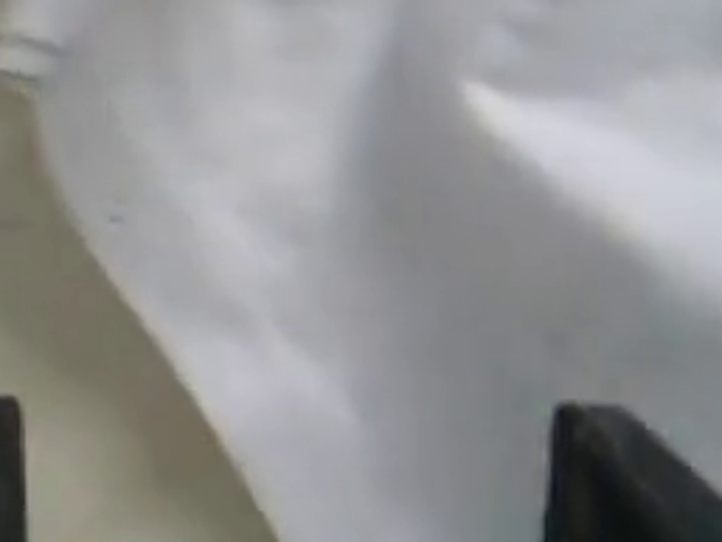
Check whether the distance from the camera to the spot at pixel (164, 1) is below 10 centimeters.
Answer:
no
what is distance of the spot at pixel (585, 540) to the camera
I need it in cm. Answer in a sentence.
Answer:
The distance between the lens and the spot at pixel (585, 540) is 10.9 centimeters.
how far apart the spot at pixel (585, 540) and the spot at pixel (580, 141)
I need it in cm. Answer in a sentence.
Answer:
The real-world distance between the spot at pixel (585, 540) and the spot at pixel (580, 141) is approximately 13.7 centimeters.
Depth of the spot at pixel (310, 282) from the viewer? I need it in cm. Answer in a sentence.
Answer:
The spot at pixel (310, 282) is at a depth of 25.6 centimeters.
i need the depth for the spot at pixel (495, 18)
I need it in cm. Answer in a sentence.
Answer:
The distance from the camera to the spot at pixel (495, 18) is 23.4 centimeters.
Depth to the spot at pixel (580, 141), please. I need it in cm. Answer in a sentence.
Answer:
Seen from the camera, the spot at pixel (580, 141) lies at a depth of 23.8 centimeters.
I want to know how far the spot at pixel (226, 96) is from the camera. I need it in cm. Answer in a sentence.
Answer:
By my estimate, the spot at pixel (226, 96) is 23.6 centimeters from the camera.
